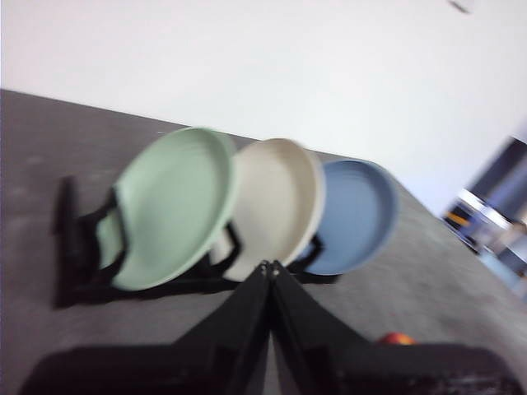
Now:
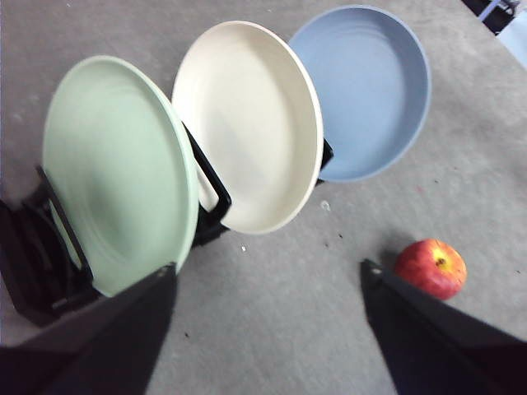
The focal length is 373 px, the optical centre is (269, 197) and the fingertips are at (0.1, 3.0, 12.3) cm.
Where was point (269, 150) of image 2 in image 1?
[278, 222]
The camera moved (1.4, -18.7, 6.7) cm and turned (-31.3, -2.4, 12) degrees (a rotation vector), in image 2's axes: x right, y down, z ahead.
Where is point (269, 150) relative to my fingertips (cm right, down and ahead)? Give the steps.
Match in image 1: (278, 222)
Lens distortion: small
Corrected for the turn = (278, 222) rotated by (31.3, 2.4, -12) degrees = (278, 0)
Parallax in y = 0 - 150 = -150 px
Pixels from centre = 0 - 197 = -197 px
Depth = (focal length * move down - pixels from centre * move ahead) / parallax = (373 * (-18.7) - (-197) * 6.7) / (-150) = (-6975.1 - (-1319.9)) / (-150) = -5655.2 / (-150) = 37.7 cm
Right of the camera = (x - centre x) * depth / focal length = (269 - 269) * 37.7 / 373 = 0.0 cm
Down from the camera = (y - centre y) * depth / focal length = (150 - 197) * 37.7 / 373 = -4.8 cm
From the fingertips = (right, down, depth) - fingertips = (0.0, -4.8, 37.7) - (0.1, 3.0, 12.3) = (-0.1, -7.8, 25.4) cm
Is that point where the fingertips would close? no
